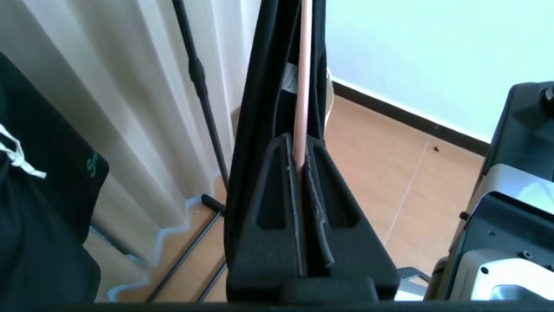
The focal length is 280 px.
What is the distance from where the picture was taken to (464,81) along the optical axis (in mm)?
1328

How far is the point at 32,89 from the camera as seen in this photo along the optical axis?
459 millimetres

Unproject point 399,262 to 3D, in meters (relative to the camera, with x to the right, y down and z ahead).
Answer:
(0.534, 0.451, 1.182)

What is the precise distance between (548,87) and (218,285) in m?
1.133

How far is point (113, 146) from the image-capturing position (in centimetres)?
73.6

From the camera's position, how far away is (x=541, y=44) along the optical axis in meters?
1.076

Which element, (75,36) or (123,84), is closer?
(75,36)

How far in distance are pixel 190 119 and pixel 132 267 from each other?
24.45 inches

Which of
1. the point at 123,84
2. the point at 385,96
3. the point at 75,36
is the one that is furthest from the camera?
the point at 385,96

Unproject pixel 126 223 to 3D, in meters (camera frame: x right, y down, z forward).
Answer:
(-0.514, 0.234, 0.970)

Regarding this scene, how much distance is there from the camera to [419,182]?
55.99 inches

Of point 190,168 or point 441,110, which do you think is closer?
point 190,168

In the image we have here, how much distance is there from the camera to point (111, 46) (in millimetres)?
630

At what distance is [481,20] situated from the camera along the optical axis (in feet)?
3.716

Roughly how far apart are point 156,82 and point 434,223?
1295 millimetres

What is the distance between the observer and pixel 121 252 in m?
1.008

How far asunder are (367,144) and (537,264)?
1298 mm

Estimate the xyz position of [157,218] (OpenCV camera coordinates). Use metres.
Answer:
(-0.479, 0.257, 1.143)

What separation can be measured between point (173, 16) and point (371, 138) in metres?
1.241

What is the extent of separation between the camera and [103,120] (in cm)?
67.1

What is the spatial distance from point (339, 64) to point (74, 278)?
162.6 centimetres

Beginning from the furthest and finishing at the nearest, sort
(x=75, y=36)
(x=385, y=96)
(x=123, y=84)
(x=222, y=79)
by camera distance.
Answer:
(x=385, y=96) > (x=222, y=79) > (x=123, y=84) > (x=75, y=36)
